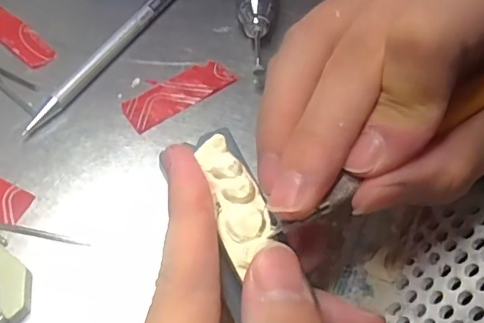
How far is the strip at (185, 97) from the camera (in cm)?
24.3
